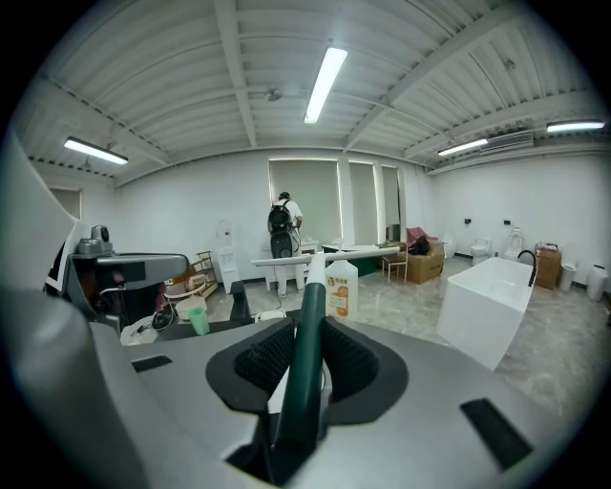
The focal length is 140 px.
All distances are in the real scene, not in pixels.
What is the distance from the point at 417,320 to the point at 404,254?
4.922 ft

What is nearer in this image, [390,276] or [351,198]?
[390,276]

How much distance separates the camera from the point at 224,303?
89.59 inches

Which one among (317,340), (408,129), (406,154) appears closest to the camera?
(317,340)

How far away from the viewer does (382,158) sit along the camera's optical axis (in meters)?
3.417

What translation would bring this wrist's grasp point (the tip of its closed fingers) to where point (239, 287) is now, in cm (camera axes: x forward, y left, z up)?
(38.3, 25.6, -8.9)

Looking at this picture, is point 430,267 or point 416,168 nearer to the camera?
point 430,267

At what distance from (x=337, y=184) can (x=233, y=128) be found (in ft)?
8.430

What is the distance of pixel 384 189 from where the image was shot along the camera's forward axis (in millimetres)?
3658

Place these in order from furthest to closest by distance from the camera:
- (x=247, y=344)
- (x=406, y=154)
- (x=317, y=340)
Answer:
(x=406, y=154) → (x=317, y=340) → (x=247, y=344)

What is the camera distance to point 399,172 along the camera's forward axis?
3.607 meters

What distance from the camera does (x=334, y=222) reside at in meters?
3.497

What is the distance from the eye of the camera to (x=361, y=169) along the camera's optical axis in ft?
11.242

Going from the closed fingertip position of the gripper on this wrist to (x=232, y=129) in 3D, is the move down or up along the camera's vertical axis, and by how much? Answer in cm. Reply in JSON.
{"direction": "up", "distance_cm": 228.2}

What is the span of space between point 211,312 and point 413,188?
5.882m

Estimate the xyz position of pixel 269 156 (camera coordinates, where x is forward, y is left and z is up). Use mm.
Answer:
(2842, 920, 2060)

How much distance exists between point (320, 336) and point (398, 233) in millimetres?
4773

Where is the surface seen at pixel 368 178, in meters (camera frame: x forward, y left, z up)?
(3.507, -1.556, 1.888)

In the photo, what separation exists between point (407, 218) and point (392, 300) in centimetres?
297.4

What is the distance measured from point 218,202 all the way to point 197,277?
1670mm

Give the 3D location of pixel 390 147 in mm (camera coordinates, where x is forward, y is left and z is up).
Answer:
(3124, -2143, 2707)

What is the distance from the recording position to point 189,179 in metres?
2.470

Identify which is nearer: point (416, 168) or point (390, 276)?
point (390, 276)

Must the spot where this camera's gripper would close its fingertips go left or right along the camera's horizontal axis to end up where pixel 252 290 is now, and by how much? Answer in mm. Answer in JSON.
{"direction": "left", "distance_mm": 1160}

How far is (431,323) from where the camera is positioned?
1.314 meters

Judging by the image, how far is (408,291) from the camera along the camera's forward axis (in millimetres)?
2118

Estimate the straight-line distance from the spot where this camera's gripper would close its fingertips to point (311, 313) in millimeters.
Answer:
10
